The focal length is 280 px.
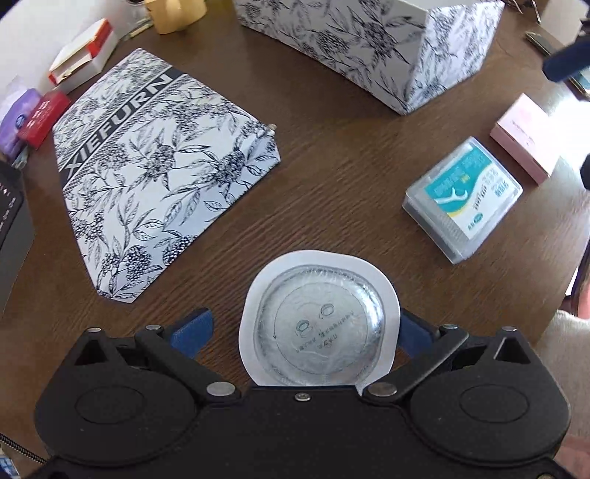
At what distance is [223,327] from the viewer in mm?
167

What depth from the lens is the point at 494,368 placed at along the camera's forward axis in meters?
0.058

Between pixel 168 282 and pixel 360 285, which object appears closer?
pixel 360 285

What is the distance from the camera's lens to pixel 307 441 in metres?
0.045

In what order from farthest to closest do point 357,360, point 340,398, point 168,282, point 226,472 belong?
point 168,282 > point 357,360 > point 340,398 > point 226,472

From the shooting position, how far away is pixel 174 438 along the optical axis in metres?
0.041

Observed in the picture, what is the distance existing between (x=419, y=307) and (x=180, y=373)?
0.144 m

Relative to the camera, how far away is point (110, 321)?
0.165m

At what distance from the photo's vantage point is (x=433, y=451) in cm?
3.8

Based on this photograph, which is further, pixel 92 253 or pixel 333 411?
pixel 92 253

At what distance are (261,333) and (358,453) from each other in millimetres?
92

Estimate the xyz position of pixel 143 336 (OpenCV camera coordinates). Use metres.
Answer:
(-0.056, 0.031, 0.082)

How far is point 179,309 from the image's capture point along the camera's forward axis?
0.563 feet

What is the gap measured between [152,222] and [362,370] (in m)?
0.140

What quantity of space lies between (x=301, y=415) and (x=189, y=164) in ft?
0.491

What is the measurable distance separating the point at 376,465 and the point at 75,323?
0.241m

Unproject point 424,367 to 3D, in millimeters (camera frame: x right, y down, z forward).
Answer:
(36, 34, 68)

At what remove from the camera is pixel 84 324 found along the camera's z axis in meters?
0.163

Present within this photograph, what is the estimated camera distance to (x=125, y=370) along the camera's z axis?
59 millimetres

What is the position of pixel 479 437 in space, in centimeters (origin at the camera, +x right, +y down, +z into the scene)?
(3.7, 3.9, 3.7)

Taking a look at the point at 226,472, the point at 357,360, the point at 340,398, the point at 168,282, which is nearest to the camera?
the point at 226,472

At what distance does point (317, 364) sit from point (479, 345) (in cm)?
7.4
